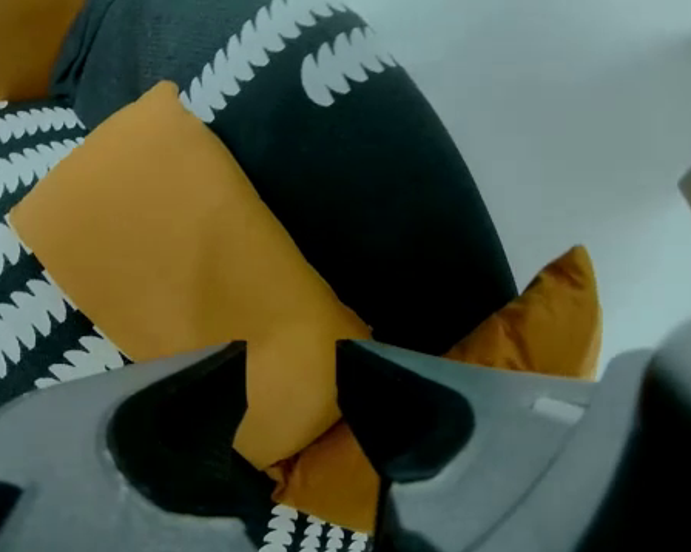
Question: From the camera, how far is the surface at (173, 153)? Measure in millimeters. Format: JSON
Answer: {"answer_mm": 117}

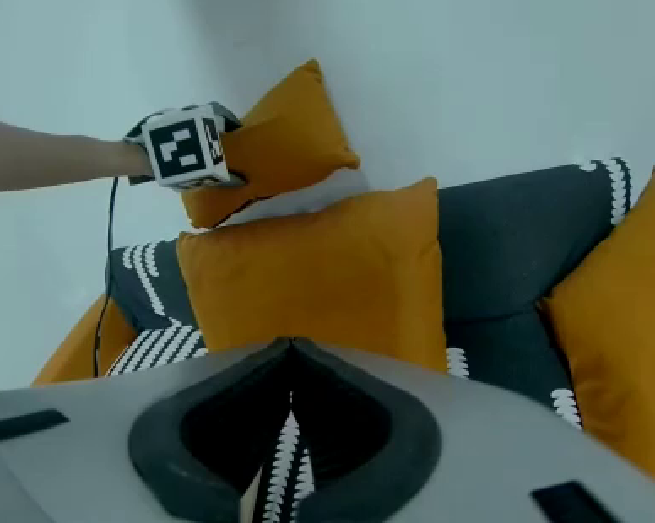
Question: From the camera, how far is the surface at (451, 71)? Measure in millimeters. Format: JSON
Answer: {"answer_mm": 341}

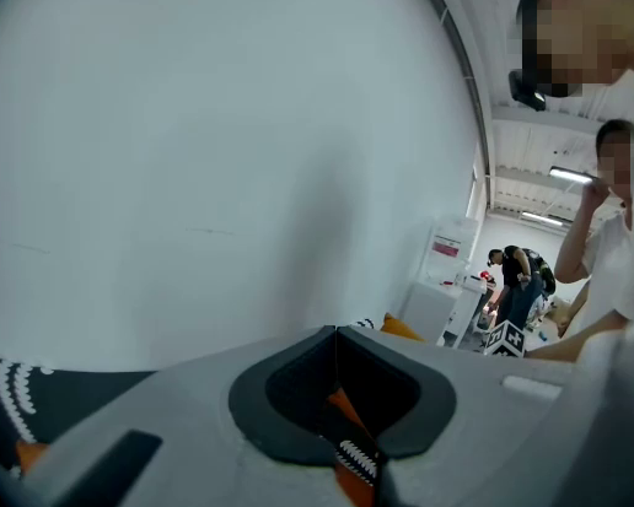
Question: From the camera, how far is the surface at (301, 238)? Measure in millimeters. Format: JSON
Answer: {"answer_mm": 515}

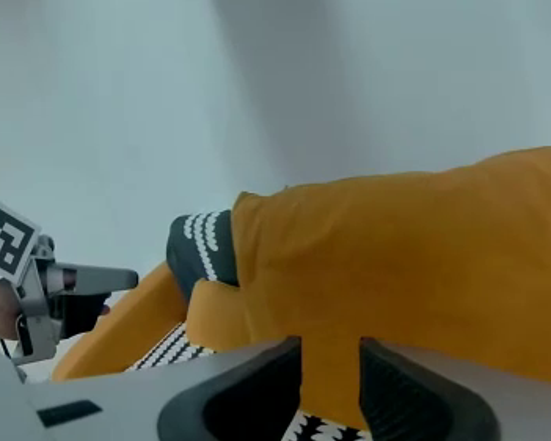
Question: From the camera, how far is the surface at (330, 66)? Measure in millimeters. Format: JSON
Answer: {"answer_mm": 309}

